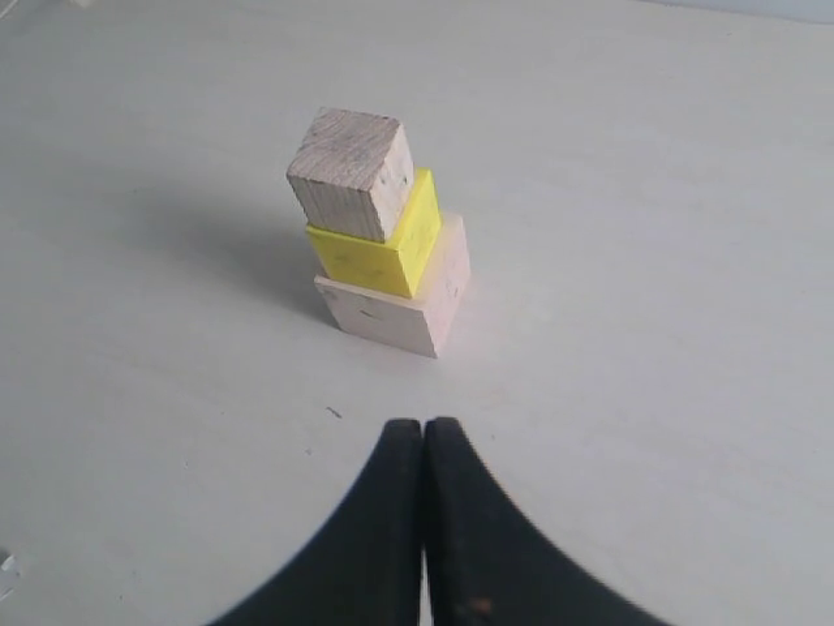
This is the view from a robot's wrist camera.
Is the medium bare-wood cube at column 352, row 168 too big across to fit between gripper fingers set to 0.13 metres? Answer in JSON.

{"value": false}

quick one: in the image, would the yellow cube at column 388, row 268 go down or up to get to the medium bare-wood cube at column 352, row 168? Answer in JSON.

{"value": "up"}

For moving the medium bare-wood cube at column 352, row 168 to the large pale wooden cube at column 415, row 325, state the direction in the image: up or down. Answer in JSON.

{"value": "down"}

